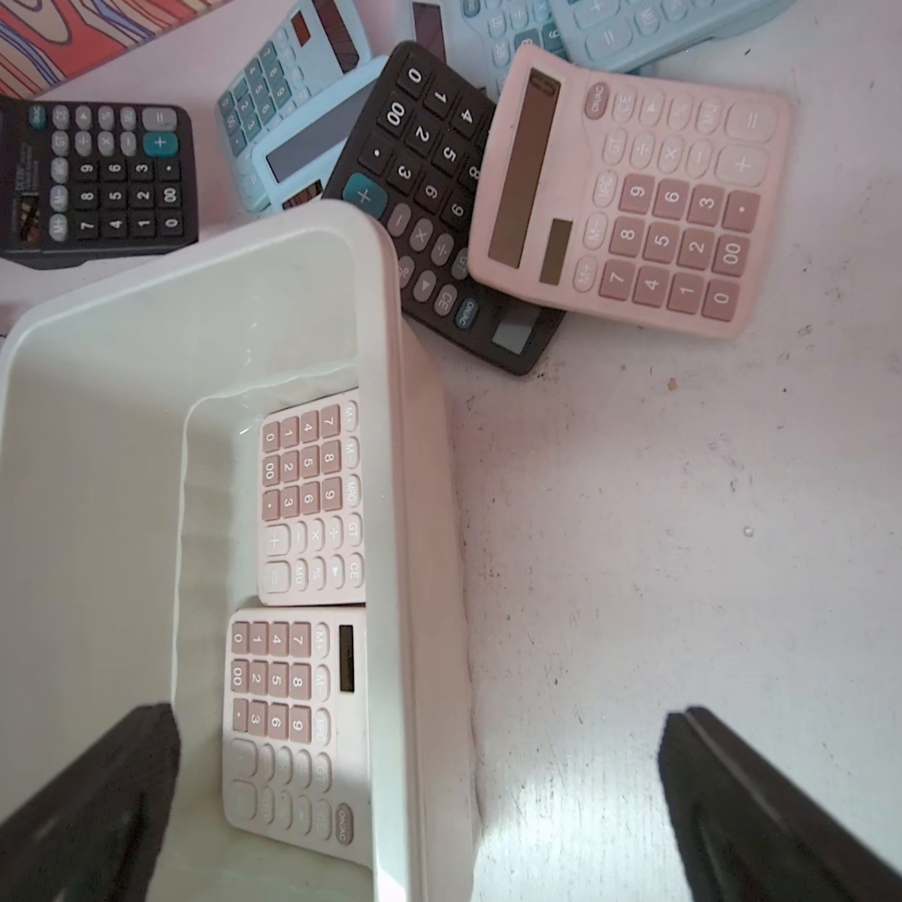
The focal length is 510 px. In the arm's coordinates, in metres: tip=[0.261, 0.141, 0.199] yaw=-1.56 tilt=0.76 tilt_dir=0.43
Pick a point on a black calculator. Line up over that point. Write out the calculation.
Black calculator: at (65, 183)
Spot straight below the gripper: (560, 633)
Gap right in the image ~ -0.274 m
Gap up in the image ~ 0.245 m
Image right, in the arm's axes = (cos(yaw), sin(yaw)) = (cos(-1.56), sin(-1.56)) = (0.011, -1.000)
Image up, in the arm's axes = (-sin(yaw), cos(yaw)) = (1.000, 0.011)
Move = gap right * image right + gap up * image up = -0.274 * (0.011, -1.000) + 0.245 * (1.000, 0.011) = (0.242, 0.277) m
Target = tip + move = (0.261, 0.141) + (0.242, 0.277) = (0.503, 0.418) m
Length of the move = sqrt(0.242**2 + 0.277**2) = 0.368 m
Lined up before moving (within 0.02 m)? 0.368 >= 0.02, so no
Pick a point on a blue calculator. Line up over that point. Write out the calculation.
Blue calculator: at (621, 35)
Spot straight below the gripper: (560, 633)
Gap right in the image ~ 0.051 m
Gap up in the image ~ 0.302 m
Image right, in the arm's axes = (cos(yaw), sin(yaw)) = (cos(-1.56), sin(-1.56)) = (0.011, -1.000)
Image up, in the arm's axes = (-sin(yaw), cos(yaw)) = (1.000, 0.011)
Move = gap right * image right + gap up * image up = 0.051 * (0.011, -1.000) + 0.302 * (1.000, 0.011) = (0.303, -0.048) m
Target = tip + move = (0.261, 0.141) + (0.303, -0.048) = (0.564, 0.093) m
Length of the move = sqrt(0.303**2 + (-0.048)**2) = 0.307 m
Lined up before moving (within 0.02 m)? 0.307 >= 0.02, so no
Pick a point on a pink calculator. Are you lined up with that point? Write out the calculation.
Pink calculator: at (631, 180)
Spot straight below the gripper: (560, 633)
Gap right in the image ~ 0.050 m
Gap up in the image ~ 0.216 m
Image right, in the arm's axes = (cos(yaw), sin(yaw)) = (cos(-1.56), sin(-1.56)) = (0.011, -1.000)
Image up, in the arm's axes = (-sin(yaw), cos(yaw)) = (1.000, 0.011)
Move = gap right * image right + gap up * image up = 0.050 * (0.011, -1.000) + 0.216 * (1.000, 0.011) = (0.217, -0.048) m
Target = tip + move = (0.261, 0.141) + (0.217, -0.048) = (0.478, 0.093) m
Length of the move = sqrt(0.217**2 + (-0.048)**2) = 0.222 m
Lined up (within 0.02 m)? 0.222 >= 0.02, so no
